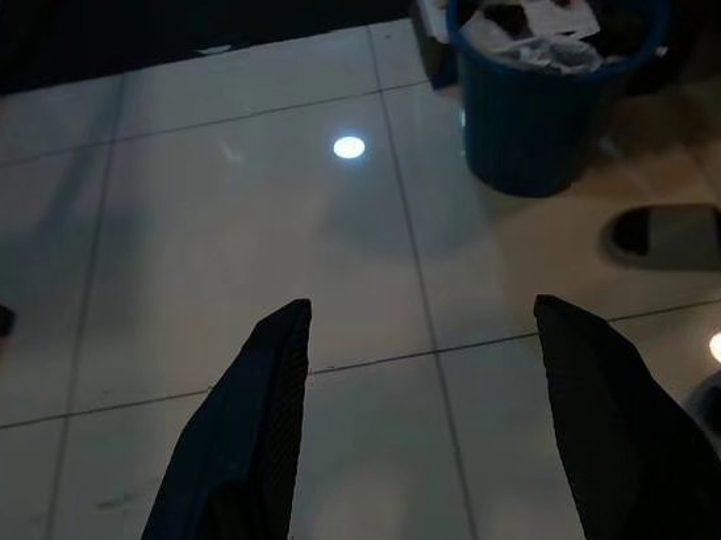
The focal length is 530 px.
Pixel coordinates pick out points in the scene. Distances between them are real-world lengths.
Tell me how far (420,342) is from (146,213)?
0.586 metres

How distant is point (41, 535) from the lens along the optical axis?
0.753 m

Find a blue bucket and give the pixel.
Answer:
(553, 107)

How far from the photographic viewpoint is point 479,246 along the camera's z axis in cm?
86.9

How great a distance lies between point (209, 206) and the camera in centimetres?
99.9

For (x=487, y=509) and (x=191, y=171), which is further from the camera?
(x=191, y=171)

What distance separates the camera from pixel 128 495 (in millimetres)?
759

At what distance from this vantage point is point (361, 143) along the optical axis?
1.014 meters

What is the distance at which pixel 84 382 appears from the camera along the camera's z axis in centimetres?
86.4

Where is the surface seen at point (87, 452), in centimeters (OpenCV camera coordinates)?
(-40.7, 27.2, 80.3)

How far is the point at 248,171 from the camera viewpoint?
1.027m

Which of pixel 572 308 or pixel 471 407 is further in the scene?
pixel 471 407

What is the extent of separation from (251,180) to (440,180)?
0.358m

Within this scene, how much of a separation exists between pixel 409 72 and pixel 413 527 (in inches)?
33.56

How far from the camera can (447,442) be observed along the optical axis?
2.372 ft

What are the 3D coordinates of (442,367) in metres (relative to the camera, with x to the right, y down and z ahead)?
(0.121, 0.142, 0.777)

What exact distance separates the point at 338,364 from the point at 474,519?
0.924 feet

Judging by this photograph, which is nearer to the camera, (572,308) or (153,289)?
(572,308)
